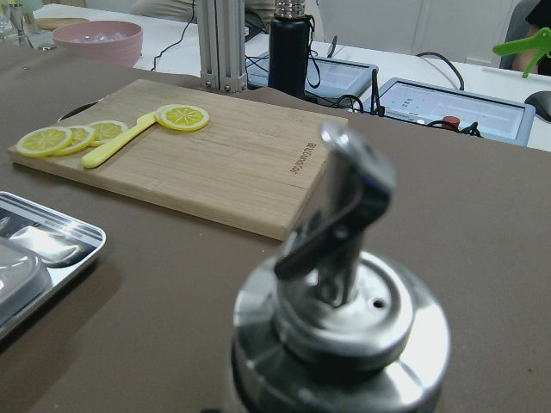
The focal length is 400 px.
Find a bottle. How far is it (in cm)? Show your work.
Pixel: (289, 26)
Edge pixels: (268, 46), (308, 50)
Span in pixels = sqrt((308 - 268)^2 + (50 - 46)^2) = 40 px
Actual span ≈ 7.1 cm
Depth = focal length * actual span / span in pixels = 400 * 7.1 / 40 = 71.0 cm
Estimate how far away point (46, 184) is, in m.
0.410
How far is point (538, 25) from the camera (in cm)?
122.3
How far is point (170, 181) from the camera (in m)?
0.394
